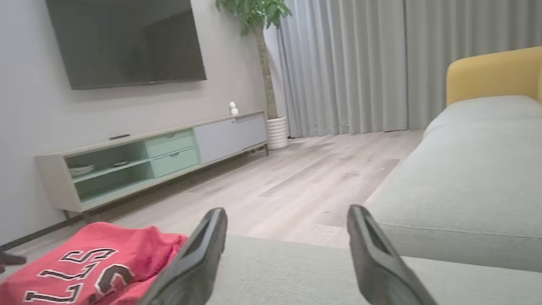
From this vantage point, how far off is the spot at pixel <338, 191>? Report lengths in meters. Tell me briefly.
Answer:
The spot at pixel <338, 191> lies at roughly 1.809 meters from the camera.
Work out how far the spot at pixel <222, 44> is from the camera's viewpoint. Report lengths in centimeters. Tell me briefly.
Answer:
Relative to the camera, the spot at pixel <222, 44> sits at a depth of 342.9 centimeters.
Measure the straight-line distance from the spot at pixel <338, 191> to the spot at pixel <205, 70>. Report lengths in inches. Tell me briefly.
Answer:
distance from the spot at pixel <338, 191> to the spot at pixel <205, 70> is roughly 81.2 inches
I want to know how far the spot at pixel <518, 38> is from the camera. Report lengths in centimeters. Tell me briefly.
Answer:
The spot at pixel <518, 38> lies at roughly 285.8 centimeters from the camera.
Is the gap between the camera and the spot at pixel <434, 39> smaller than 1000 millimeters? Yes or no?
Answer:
No.
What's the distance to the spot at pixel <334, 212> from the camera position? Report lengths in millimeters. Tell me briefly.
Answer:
The estimated depth of the spot at pixel <334, 212> from the camera is 1512 millimeters.
